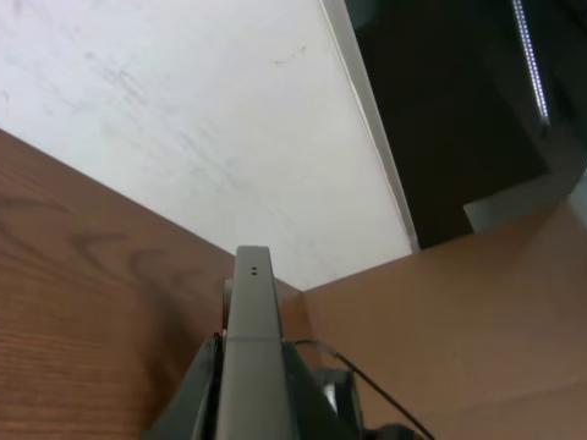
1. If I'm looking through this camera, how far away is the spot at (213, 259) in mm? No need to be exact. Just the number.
781
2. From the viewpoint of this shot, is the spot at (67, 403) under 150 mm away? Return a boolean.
False
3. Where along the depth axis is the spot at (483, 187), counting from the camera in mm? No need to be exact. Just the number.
997
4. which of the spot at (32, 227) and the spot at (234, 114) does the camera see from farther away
spot at (234, 114)
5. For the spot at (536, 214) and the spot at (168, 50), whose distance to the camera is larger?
spot at (536, 214)
